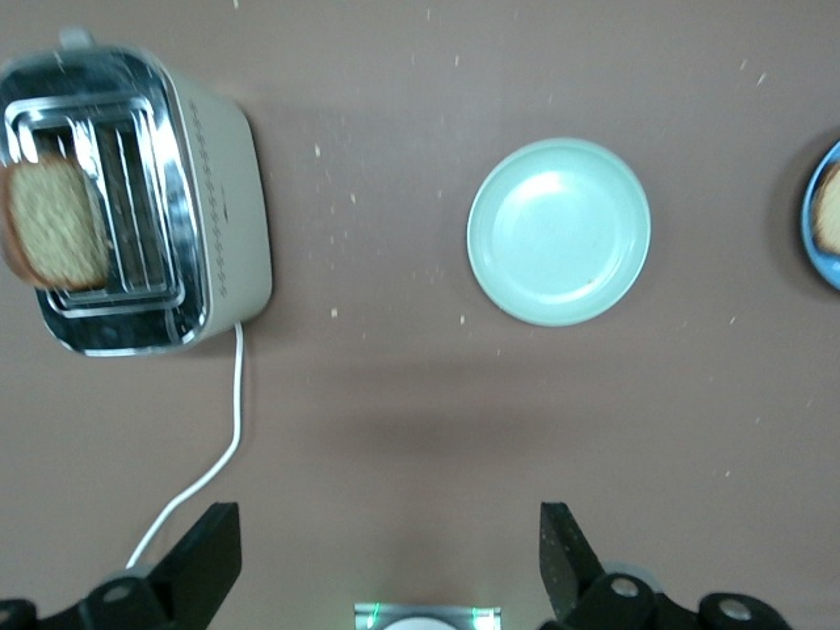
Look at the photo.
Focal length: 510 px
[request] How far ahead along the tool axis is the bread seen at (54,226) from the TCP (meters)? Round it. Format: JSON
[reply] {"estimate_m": 0.24}
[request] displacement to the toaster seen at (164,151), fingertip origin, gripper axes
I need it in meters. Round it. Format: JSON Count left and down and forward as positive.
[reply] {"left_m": 0.20, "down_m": -0.18, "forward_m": 0.25}
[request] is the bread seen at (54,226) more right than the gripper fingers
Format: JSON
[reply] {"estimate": false}
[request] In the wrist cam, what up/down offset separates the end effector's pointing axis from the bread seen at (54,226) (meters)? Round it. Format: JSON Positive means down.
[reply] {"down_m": -0.12}
